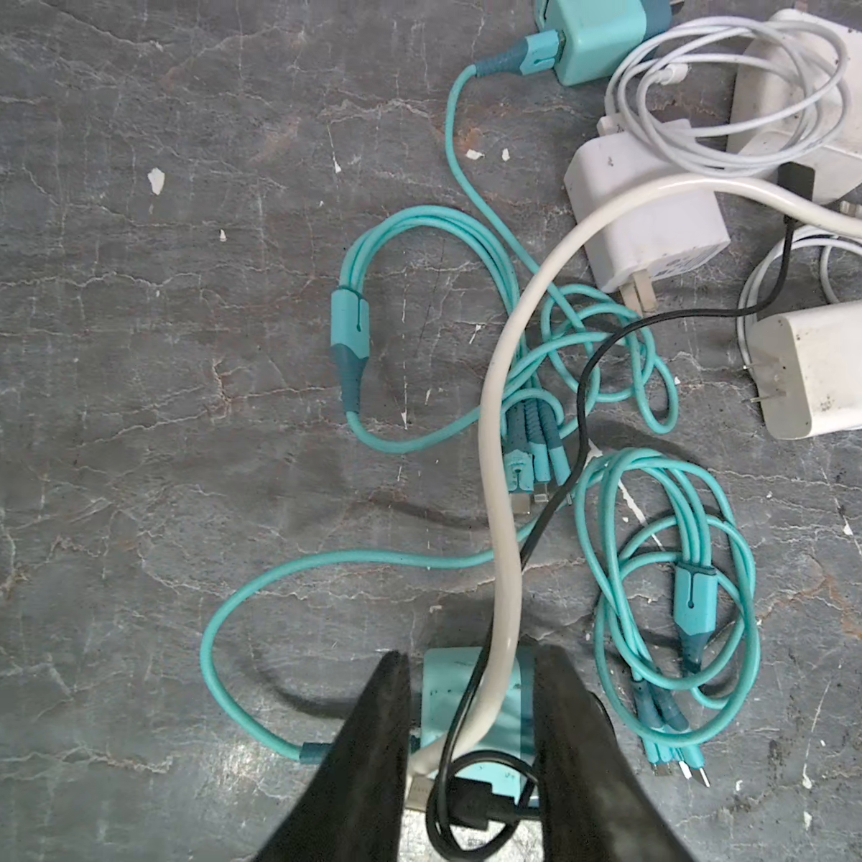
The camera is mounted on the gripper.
The Euclidean distance from the gripper fingertips to the teal plug at (511, 730) is 75 millimetres.
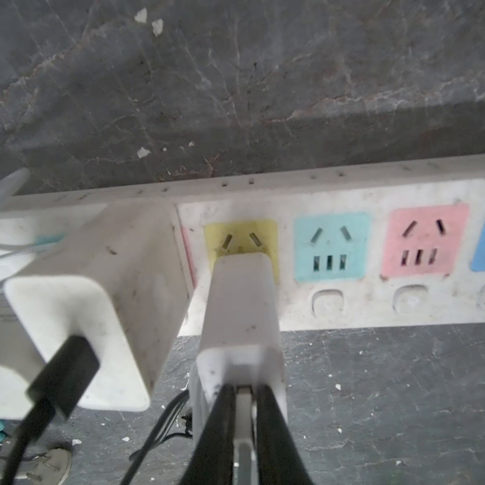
The Euclidean distance from the gripper fingertips to the narrow white connector at (241, 423) is 17 millimetres.
